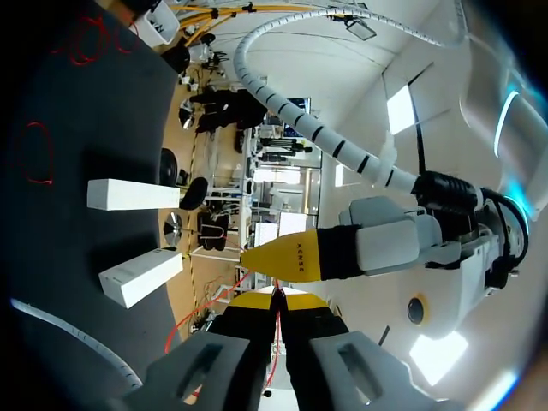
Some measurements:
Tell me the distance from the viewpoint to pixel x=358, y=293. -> 2.79 m.
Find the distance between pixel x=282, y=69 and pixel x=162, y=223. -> 2.90 m.
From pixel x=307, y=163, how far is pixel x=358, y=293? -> 4.24 m.
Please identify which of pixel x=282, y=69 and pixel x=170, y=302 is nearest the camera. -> Pixel x=170, y=302.
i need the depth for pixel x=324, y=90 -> 2.92 m.
